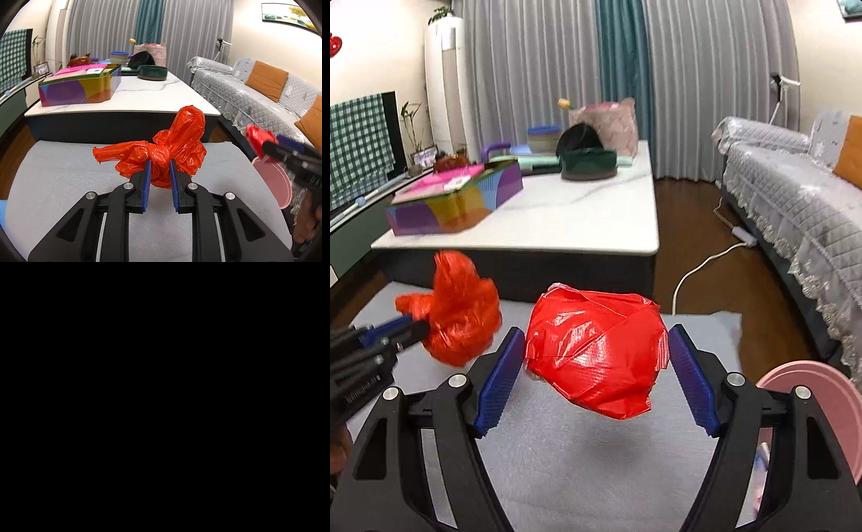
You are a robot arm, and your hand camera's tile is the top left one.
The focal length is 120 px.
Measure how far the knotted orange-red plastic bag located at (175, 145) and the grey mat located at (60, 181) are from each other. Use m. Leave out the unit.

0.256

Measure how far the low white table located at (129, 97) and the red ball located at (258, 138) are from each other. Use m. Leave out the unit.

0.312

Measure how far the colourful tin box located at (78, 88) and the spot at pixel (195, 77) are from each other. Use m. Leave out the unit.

1.534

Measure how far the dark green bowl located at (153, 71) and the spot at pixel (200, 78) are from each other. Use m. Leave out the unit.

1.068

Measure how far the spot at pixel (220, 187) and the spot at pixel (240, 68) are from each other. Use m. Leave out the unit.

1.896

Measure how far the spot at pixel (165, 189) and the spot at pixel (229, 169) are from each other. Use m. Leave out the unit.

0.180

